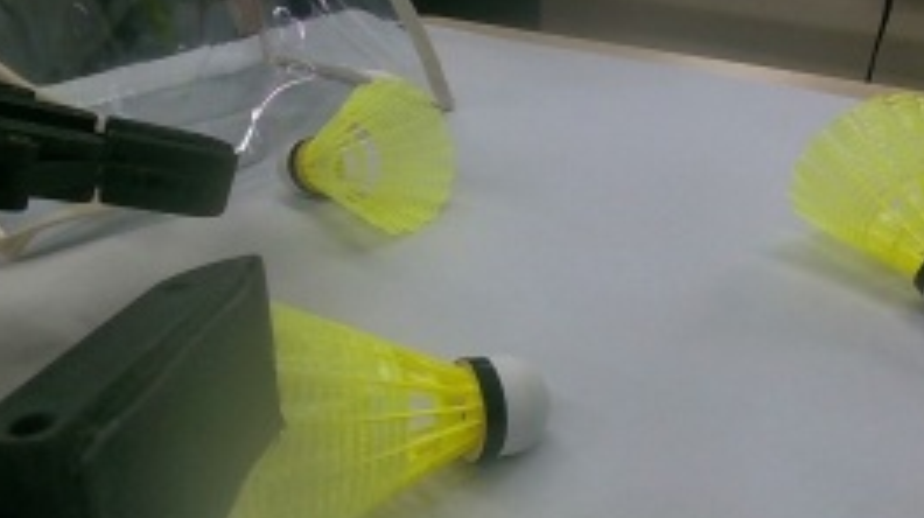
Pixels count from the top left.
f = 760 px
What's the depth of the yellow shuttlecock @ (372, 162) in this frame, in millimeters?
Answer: Roughly 320 mm
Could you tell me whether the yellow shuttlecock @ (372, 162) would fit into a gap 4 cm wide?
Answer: No
